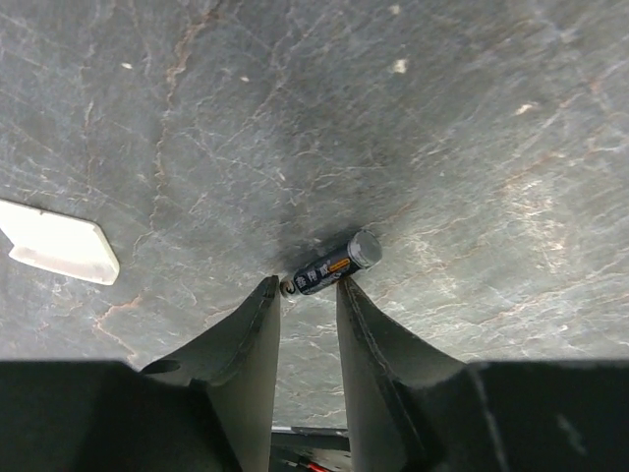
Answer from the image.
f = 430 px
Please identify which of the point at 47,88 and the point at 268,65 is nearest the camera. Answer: point at 268,65
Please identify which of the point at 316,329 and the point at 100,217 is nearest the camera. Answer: point at 100,217
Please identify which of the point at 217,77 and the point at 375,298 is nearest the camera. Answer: point at 217,77
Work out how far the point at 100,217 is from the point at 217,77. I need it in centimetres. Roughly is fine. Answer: 9
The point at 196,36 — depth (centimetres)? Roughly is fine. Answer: 9
